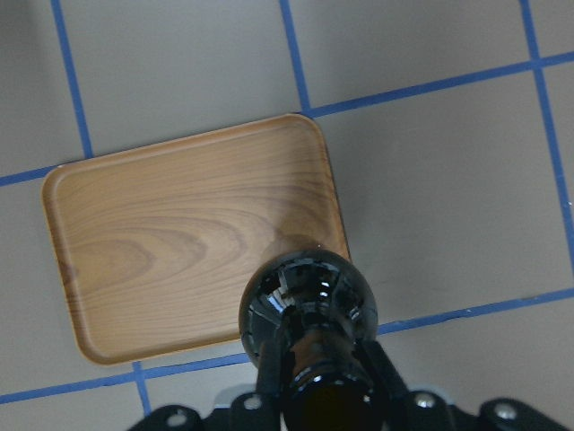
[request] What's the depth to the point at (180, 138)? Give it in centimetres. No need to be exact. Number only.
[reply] 44
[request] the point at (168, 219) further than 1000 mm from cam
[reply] Nope.
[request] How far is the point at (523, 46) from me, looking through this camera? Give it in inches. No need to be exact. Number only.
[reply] 17
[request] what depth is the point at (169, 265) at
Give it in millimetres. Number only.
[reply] 450
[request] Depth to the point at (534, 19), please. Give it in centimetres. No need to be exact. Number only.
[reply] 43
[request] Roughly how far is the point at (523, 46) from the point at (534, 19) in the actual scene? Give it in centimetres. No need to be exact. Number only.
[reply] 3
